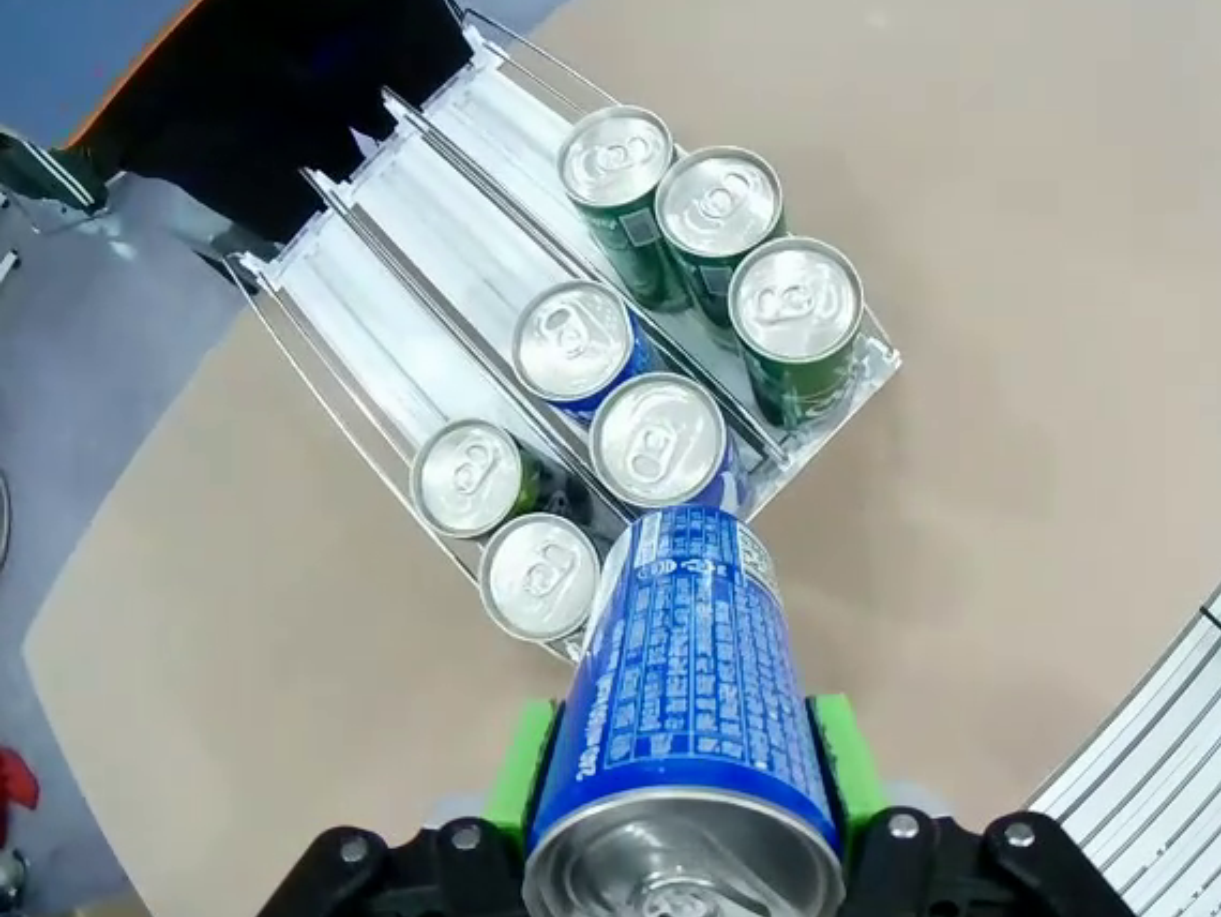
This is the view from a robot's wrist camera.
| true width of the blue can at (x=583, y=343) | 5.1cm. |
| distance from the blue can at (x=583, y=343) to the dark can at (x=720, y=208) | 7.7cm. |
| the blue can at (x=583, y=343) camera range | 29.8cm. |
